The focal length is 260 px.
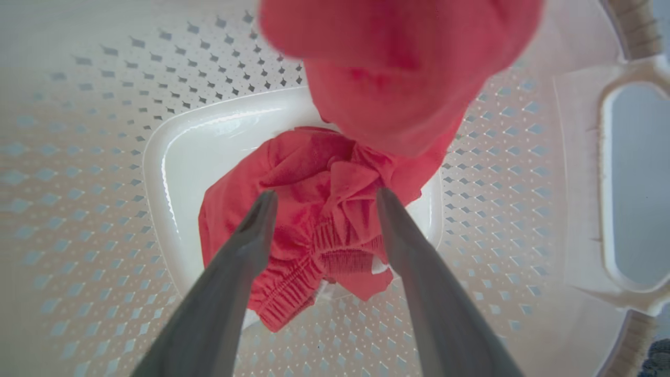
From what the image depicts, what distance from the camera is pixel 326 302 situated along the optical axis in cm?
24.6

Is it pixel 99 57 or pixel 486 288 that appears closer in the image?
pixel 99 57

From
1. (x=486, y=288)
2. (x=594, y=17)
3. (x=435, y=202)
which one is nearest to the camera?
(x=594, y=17)

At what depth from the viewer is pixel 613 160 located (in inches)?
4.98

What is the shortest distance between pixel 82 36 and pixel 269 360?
226 mm

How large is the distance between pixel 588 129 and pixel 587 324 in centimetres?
11.2

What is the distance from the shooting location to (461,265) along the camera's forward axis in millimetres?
234

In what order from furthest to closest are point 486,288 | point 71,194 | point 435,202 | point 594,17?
point 435,202, point 486,288, point 71,194, point 594,17

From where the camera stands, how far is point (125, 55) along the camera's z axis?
0.398 feet

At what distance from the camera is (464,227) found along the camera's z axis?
0.780 feet

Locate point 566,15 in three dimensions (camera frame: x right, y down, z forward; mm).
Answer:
(109, -79, 114)

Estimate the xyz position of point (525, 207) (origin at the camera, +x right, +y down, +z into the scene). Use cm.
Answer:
(13.5, 1.8, 17.8)

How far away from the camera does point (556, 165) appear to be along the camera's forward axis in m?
0.154

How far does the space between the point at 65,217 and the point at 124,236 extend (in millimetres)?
45

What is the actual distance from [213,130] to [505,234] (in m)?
0.253

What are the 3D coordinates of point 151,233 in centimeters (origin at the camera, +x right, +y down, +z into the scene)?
(-14.0, 4.0, 19.7)

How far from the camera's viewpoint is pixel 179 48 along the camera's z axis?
130mm

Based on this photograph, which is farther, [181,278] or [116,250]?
[181,278]

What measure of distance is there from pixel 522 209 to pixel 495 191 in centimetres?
2.4

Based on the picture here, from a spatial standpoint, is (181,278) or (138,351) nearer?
(138,351)

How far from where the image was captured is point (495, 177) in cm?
19.8

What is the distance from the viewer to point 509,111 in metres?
0.171

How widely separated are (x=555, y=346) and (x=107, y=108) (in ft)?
0.982
